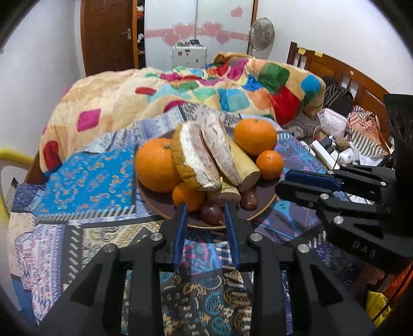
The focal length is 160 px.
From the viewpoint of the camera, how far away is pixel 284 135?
300 mm

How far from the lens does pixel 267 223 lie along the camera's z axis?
16.8 centimetres

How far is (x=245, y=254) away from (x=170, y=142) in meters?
0.13

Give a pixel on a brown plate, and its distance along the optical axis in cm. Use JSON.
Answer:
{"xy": [203, 226], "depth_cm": 14.3}

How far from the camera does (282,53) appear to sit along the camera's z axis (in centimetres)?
129.0

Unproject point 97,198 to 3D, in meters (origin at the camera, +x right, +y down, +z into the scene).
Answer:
(-0.150, 0.044, 0.178)

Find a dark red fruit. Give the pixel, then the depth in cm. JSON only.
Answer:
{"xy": [212, 213], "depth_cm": 15.0}

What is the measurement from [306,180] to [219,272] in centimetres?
12.3

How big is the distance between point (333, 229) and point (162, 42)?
209.0 centimetres

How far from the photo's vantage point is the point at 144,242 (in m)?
0.07

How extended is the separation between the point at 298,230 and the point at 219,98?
47.5cm

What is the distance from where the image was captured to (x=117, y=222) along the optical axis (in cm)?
16.1

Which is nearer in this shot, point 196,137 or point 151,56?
point 196,137

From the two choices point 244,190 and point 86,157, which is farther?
point 86,157

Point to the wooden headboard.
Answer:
[343,75]

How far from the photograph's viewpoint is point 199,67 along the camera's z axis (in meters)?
1.42

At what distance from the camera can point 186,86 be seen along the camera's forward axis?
0.59 metres

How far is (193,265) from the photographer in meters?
0.13

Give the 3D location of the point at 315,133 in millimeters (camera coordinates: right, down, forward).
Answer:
(538, -168, 650)

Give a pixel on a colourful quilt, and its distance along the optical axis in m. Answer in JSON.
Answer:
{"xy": [206, 87], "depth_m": 0.551}

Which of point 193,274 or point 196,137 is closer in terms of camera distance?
point 193,274

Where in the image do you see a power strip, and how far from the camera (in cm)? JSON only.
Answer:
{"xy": [322, 154], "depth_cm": 53.6}
